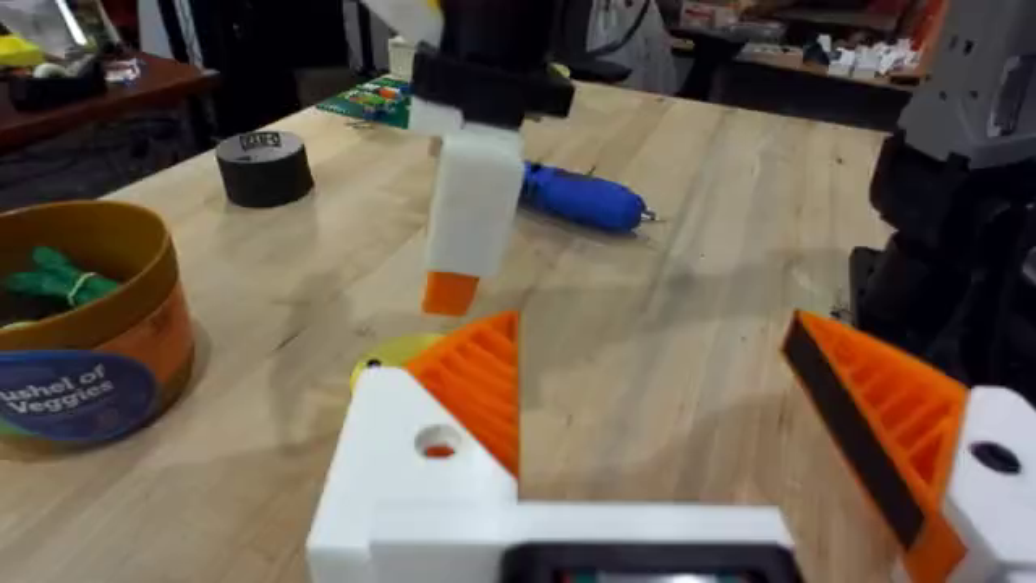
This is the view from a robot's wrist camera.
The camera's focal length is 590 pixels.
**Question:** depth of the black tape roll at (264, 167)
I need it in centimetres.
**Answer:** 57.1 cm

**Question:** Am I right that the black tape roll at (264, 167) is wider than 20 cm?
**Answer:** no

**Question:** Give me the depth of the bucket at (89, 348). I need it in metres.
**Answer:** 0.305 m

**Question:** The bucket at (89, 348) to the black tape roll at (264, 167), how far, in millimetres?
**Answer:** 307 mm

